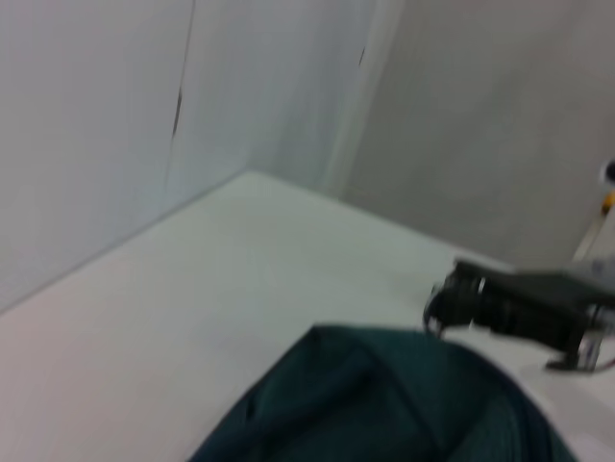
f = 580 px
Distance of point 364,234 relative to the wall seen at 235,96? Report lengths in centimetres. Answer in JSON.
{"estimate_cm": 24.3}
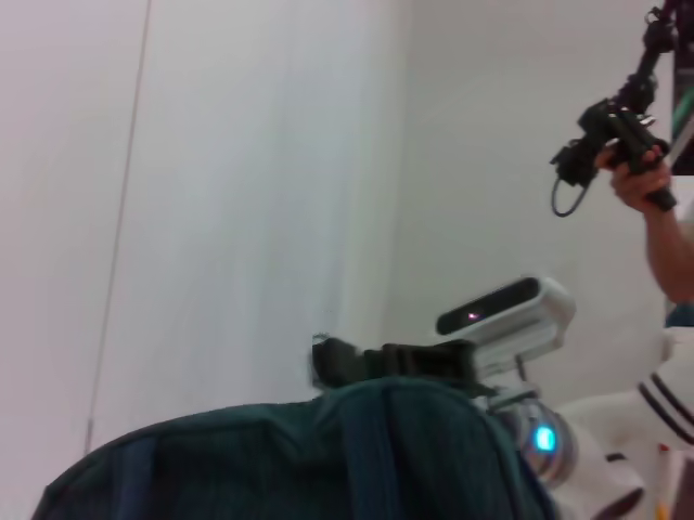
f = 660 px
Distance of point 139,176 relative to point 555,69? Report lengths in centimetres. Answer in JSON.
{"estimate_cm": 108.0}
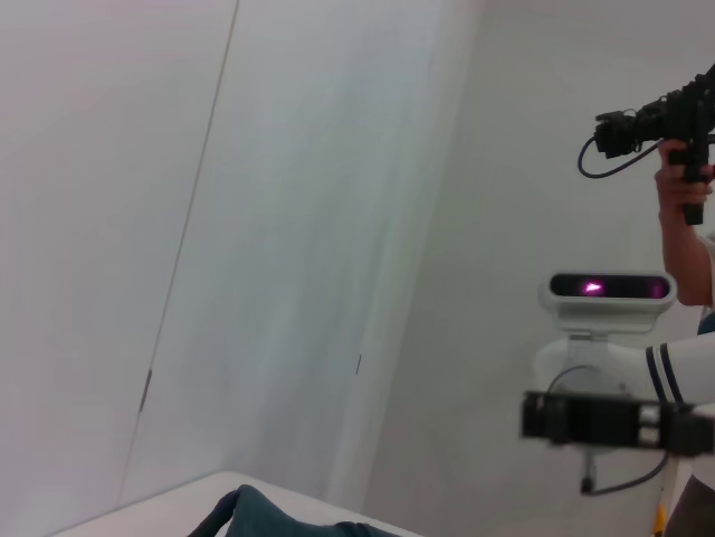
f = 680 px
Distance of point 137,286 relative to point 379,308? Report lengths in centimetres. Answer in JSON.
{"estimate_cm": 74.9}
